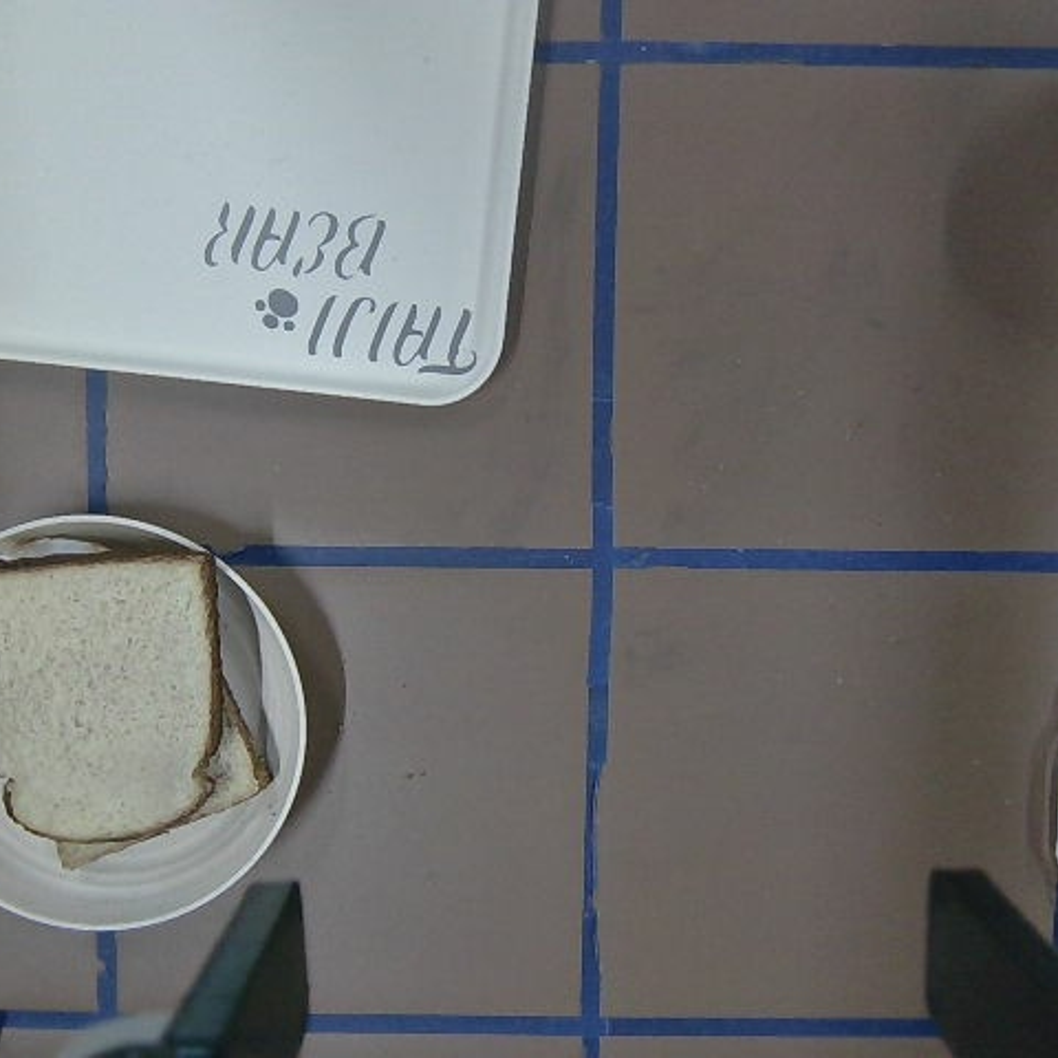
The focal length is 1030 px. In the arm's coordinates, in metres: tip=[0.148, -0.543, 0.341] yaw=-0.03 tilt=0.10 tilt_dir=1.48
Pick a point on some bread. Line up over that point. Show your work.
Bread: pixel (95, 649)
Spot straight below the gripper: (557, 637)
Offset right in the picture: about -0.208 m
Offset up in the picture: about 0.004 m
Picture right, in the arm's axes = (cos(yaw), sin(yaw)) = (cos(-0.03), sin(-0.03)) = (1.000, -0.030)
Picture up, in the arm's axes = (-sin(yaw), cos(yaw)) = (0.030, 1.000)
Move = offset right * picture right + offset up * picture up = -0.208 * (1.000, -0.030) + 0.004 * (0.030, 1.000) = (-0.208, 0.010) m
New position = tip + move = (0.148, -0.543) + (-0.208, 0.010) = (-0.060, -0.533) m
Length of the move = sqrt((-0.208)^2 + 0.010^2) = 0.208 m
Lined up to begin with (within 0.02 m)? 0.208 >= 0.02, so no
